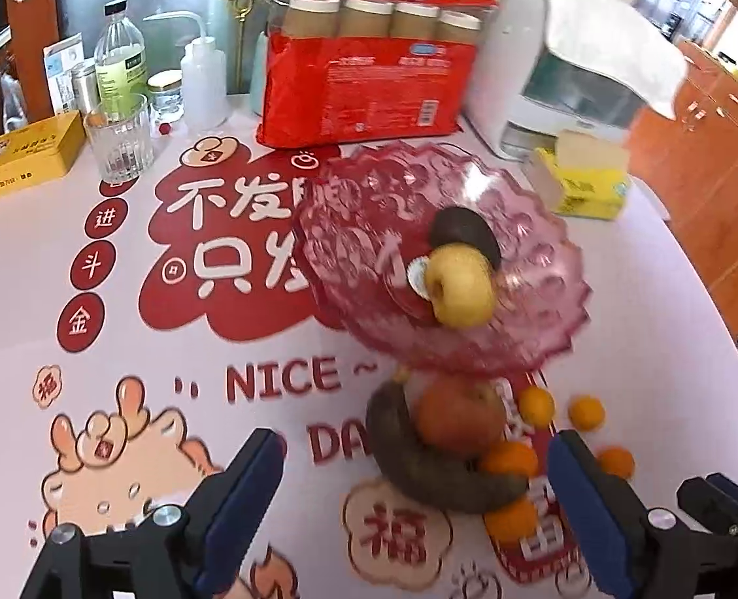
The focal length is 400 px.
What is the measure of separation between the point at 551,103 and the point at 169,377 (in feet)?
1.825

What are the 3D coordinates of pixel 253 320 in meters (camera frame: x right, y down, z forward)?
(-0.100, 0.017, 0.340)

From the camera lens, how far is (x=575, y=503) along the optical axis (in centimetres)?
8.2

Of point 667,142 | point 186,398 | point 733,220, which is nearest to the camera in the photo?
point 186,398

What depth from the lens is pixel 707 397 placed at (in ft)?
1.232

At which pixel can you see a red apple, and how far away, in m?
(458, 417), 0.263 m

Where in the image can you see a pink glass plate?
(347, 194)

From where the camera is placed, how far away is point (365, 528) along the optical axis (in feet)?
0.841

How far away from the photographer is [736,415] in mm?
367

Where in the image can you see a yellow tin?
(27, 155)

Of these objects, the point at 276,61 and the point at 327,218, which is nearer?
the point at 327,218

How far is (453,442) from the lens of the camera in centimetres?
26.3

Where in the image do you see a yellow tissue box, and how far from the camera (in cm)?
(589, 181), 48.0 cm

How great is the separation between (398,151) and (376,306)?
17.3cm

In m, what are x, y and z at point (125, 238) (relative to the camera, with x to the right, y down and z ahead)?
(-0.259, -0.068, 0.367)

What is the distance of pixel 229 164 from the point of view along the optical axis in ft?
1.489

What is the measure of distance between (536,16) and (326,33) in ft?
0.826

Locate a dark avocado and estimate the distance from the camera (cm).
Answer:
[468, 230], 36.8 cm

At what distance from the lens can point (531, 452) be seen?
0.269 metres

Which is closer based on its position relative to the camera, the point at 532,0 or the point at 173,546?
the point at 173,546

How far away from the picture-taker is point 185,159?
1.479 ft

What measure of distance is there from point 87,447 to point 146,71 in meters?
0.485

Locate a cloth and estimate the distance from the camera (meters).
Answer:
(613,29), 0.366 meters
